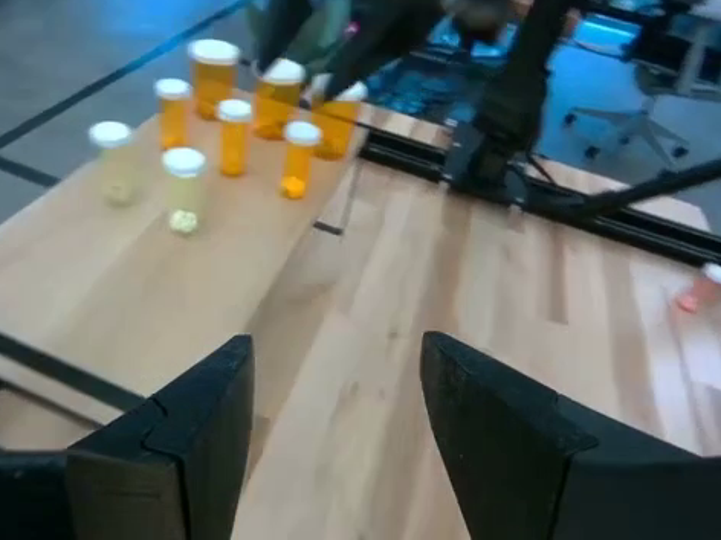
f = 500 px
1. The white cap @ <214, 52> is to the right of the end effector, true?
No
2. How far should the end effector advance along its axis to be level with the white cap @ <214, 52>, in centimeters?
41 cm
